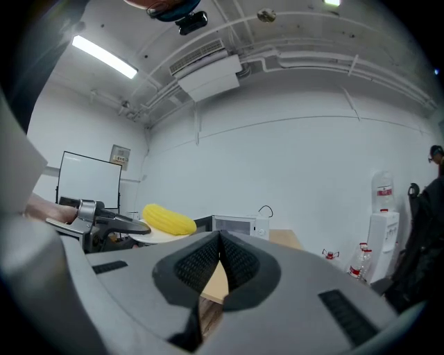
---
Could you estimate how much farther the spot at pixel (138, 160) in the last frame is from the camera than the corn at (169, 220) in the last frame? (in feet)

Approx. 6.3 feet.

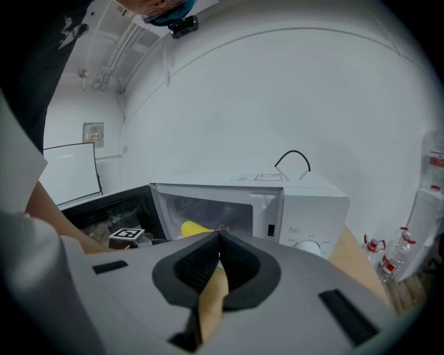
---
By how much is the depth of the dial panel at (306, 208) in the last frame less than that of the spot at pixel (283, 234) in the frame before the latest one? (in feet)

2.5 feet.

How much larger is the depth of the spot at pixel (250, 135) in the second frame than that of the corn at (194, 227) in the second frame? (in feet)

Approx. 1.2 feet.

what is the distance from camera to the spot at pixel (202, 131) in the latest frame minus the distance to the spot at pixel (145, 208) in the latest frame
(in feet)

Approx. 1.7 feet.

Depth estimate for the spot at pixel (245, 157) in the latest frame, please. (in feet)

Approx. 2.2 feet.

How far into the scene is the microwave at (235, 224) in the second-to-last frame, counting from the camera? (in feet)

Approx. 2.3 feet.

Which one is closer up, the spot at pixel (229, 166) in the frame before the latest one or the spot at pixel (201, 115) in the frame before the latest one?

The spot at pixel (229, 166) in the frame before the latest one.

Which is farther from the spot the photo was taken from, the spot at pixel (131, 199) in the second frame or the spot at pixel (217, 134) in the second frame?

The spot at pixel (217, 134) in the second frame.

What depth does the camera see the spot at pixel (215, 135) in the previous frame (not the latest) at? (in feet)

Approx. 5.0 feet.

